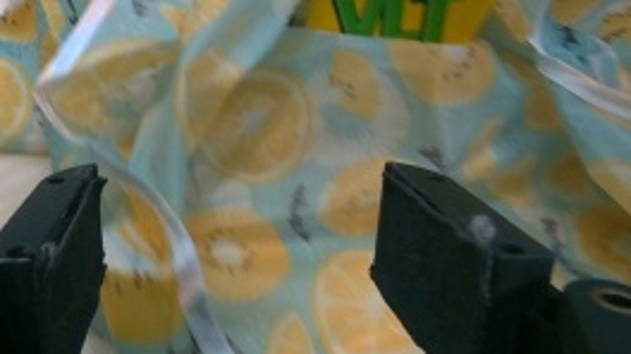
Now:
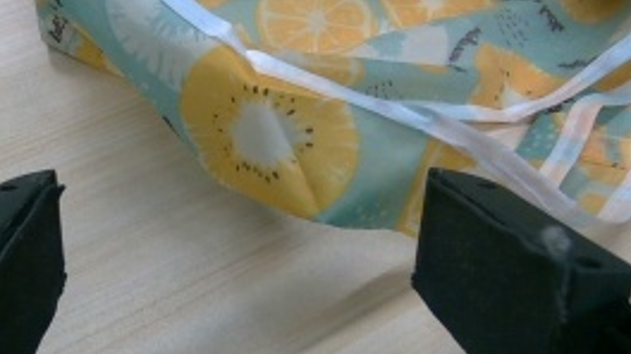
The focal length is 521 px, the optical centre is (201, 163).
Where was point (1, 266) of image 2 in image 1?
on the gripper
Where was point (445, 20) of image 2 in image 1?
hidden
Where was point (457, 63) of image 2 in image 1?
out of view
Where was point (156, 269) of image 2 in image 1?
out of view
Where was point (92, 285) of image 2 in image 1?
out of view
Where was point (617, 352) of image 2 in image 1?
on the gripper
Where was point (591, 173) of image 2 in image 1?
out of view
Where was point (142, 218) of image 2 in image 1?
out of view
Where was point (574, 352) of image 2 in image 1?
on the gripper
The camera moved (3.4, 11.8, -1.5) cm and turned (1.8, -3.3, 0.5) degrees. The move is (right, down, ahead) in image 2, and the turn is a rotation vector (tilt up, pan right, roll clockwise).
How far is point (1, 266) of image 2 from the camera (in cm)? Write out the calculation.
Match in image 1: it moves with the camera, so can't triangulate
Estimated depth: about 7.1 cm
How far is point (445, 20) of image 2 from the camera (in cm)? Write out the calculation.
Match in image 1: hidden, so can't triangulate
Estimated depth: about 20.5 cm
